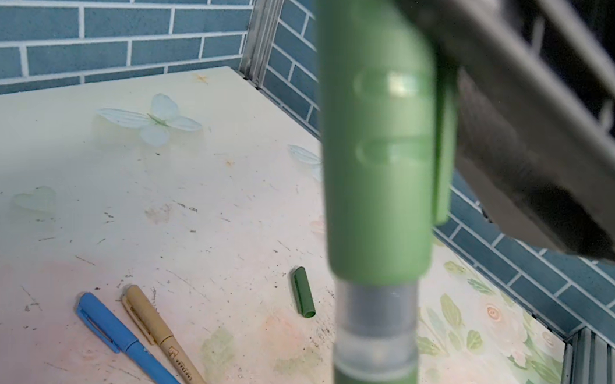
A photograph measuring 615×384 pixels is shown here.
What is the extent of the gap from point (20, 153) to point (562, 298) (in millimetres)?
709

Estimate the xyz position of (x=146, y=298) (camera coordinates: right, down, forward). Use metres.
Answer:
(-0.138, 0.090, 0.366)

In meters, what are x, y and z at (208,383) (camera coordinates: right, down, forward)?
(-0.079, 0.149, 0.327)

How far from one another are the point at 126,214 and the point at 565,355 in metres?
0.59

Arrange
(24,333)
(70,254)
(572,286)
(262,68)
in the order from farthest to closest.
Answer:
(262,68)
(572,286)
(70,254)
(24,333)

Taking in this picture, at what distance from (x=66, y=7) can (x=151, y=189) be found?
20.8 centimetres

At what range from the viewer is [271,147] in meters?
0.59

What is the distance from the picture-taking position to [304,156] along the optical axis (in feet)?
1.99

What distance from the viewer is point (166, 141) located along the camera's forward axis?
524mm

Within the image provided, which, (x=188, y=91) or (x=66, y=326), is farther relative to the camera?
(x=188, y=91)

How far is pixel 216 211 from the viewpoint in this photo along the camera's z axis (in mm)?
467

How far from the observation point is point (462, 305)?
490 millimetres

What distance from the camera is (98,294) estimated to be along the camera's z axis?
35.5 centimetres

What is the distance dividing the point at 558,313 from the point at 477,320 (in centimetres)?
19.5

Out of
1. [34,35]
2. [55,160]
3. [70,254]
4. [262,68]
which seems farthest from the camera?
[262,68]

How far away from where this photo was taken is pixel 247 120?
2.034ft

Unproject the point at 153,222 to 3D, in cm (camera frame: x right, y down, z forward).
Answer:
(-15.2, 3.2, 42.8)

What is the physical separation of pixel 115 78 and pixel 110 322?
36.5 centimetres

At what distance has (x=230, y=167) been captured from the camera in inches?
20.90

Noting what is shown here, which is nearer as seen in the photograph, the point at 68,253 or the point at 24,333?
the point at 24,333

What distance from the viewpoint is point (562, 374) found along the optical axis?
18.40 inches

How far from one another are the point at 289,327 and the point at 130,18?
41.8cm

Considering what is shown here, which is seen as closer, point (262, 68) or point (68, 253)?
point (68, 253)
